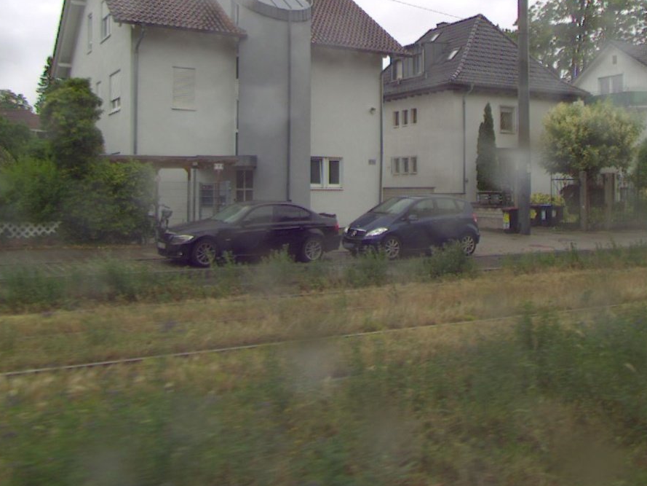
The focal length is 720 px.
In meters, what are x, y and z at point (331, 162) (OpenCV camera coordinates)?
(0.33, -3.15, 29.03)

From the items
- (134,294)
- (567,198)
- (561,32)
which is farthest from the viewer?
(561,32)

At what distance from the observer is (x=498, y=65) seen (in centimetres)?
3673

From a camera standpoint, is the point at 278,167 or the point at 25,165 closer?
the point at 25,165

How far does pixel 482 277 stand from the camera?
12.0 meters

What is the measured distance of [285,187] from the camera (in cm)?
2560

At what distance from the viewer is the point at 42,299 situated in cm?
932

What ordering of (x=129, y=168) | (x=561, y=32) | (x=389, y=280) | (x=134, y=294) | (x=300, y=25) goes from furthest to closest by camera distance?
(x=561, y=32)
(x=300, y=25)
(x=129, y=168)
(x=389, y=280)
(x=134, y=294)

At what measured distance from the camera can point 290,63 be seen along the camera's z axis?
1003 inches

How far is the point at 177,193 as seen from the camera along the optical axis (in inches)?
995

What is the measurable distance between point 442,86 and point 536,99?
5859 millimetres

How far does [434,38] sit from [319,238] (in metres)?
24.2

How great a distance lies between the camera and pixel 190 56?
25.2 metres

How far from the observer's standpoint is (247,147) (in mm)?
25398

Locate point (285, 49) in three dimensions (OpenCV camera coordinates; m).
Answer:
(-1.36, -6.66, 25.24)

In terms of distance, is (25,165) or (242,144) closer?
(25,165)

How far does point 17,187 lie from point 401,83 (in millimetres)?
23064

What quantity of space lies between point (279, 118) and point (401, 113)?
1467 cm

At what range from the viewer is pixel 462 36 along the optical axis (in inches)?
1470

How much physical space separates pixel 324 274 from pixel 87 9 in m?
22.7

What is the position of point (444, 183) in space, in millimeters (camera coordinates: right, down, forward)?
(5998, -2825, 35412)

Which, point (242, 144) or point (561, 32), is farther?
point (561, 32)

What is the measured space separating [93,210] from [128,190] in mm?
1046
